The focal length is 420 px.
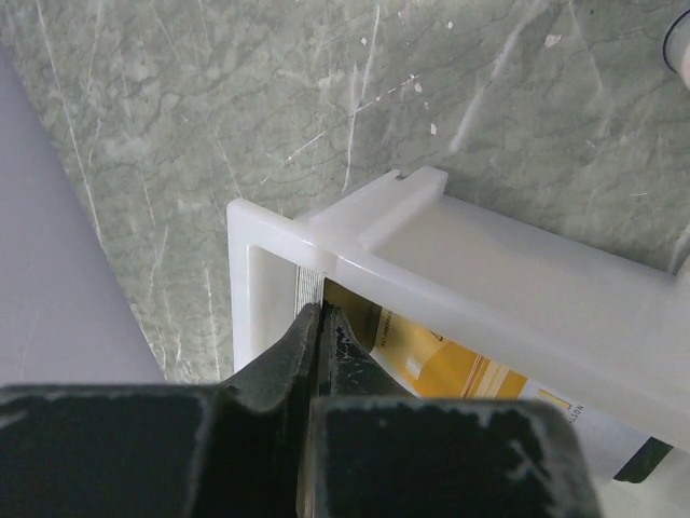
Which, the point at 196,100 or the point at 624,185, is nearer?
the point at 624,185

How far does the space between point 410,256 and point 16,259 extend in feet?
1.114

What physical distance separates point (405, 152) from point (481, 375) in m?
0.092

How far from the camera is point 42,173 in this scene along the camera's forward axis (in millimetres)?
334

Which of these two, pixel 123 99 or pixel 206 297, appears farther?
pixel 206 297

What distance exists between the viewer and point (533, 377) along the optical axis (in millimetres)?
89

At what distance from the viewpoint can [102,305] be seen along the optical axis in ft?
1.223

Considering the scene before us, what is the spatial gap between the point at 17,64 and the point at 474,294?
0.361m

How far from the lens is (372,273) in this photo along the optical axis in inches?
4.00

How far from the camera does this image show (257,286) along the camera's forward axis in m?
0.131

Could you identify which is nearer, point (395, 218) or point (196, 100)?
point (395, 218)

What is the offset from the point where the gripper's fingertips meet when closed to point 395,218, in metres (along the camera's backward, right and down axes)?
(0.019, 0.015, -0.032)

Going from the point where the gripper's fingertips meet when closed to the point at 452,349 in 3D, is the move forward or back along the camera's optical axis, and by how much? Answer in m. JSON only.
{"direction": "forward", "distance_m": 0.021}

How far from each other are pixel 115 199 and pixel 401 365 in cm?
24.1

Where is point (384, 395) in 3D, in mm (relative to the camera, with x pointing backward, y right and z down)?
(-75, 7, 24)

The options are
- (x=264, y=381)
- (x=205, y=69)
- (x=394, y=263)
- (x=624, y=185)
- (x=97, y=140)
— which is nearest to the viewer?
(x=264, y=381)

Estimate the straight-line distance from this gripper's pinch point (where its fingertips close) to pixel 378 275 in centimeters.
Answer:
5.1

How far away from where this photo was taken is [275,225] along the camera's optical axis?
0.372 feet

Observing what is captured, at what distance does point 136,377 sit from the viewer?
39.8cm

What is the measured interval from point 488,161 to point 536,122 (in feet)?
0.066

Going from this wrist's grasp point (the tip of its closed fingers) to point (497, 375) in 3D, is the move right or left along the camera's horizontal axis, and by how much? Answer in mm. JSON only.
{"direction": "right", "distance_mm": 57}

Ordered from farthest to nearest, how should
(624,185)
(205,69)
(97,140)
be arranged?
1. (97,140)
2. (205,69)
3. (624,185)

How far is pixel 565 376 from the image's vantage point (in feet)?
0.281

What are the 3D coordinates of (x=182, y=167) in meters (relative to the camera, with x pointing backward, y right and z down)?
(-0.249, -0.095, -0.056)

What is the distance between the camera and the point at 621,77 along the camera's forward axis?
122 mm

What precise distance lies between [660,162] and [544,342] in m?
0.081

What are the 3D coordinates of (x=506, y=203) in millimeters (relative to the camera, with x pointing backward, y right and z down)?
(-156, 60, -22)
